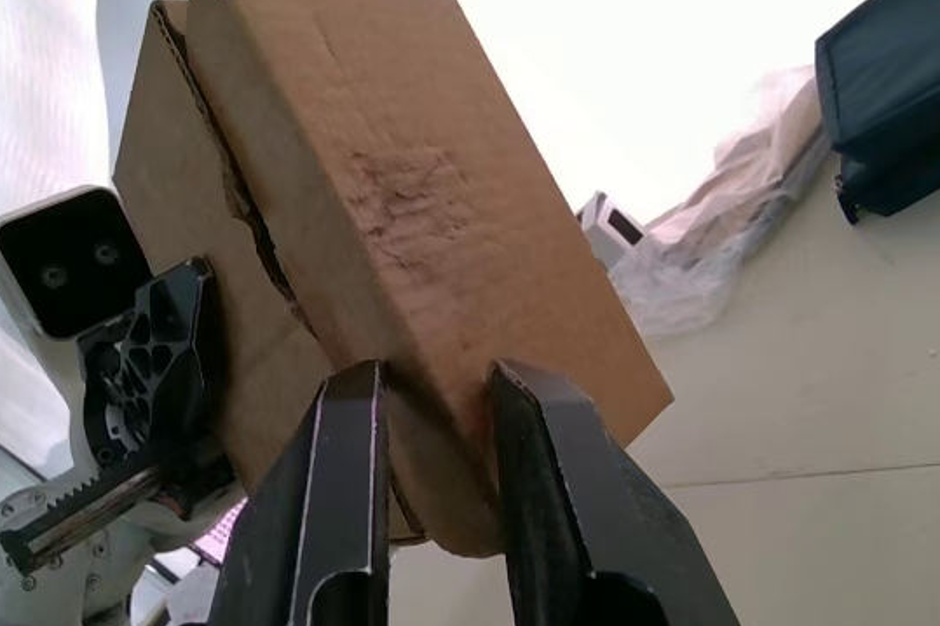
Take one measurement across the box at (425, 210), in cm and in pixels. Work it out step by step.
Real size ≈ 7.5 cm
Edge pixels: (225, 320), (535, 150)
Apparent size = sqrt((535 - 225)^2 + (320 - 150)^2) = 354 px
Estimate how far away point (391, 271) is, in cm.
10.3
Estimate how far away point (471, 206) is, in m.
0.122
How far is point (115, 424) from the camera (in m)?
0.207
